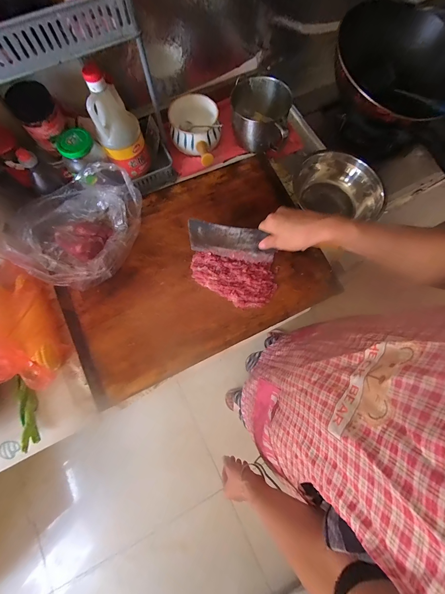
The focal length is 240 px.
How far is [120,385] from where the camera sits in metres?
0.443

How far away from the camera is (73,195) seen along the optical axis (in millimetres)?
479

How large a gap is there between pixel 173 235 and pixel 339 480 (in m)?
0.467

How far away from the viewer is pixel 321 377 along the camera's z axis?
12.51 inches

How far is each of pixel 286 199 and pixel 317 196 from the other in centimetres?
20.8

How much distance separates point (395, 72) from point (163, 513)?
191.3 centimetres

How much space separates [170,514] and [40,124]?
1610 mm

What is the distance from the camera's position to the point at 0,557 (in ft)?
3.507

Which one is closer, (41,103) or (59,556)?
(41,103)

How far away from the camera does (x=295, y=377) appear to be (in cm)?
38.8

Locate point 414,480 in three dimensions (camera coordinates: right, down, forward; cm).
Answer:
(12.9, 12.3, 16.2)

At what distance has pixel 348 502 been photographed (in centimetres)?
21.1

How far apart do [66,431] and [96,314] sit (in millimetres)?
244

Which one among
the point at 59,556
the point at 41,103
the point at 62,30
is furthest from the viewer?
the point at 59,556

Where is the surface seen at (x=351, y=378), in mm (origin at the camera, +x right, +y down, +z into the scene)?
(144, 91, 270)

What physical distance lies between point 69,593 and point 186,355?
1.473m

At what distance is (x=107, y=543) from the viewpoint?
1.193 meters

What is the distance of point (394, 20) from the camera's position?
532 mm

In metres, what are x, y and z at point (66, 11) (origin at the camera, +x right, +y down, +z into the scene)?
(-0.185, -0.337, 0.287)

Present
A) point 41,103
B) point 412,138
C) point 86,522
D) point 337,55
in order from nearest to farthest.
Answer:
point 41,103 < point 337,55 < point 412,138 < point 86,522

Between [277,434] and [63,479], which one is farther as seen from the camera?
[63,479]

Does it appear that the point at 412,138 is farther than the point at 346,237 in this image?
Yes

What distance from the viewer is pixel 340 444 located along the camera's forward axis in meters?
0.236
